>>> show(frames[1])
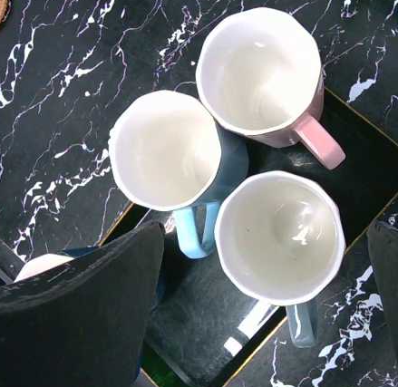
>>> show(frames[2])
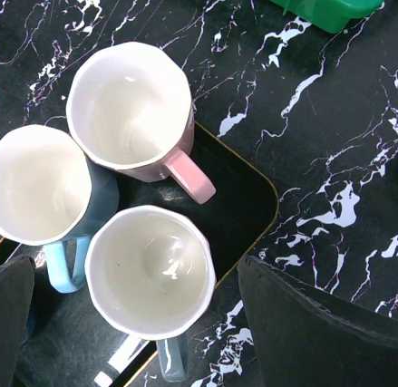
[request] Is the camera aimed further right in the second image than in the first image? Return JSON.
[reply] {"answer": "yes"}
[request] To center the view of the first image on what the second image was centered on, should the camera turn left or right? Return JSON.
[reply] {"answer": "right"}
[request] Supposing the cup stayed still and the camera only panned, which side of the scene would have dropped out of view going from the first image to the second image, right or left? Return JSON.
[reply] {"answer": "left"}
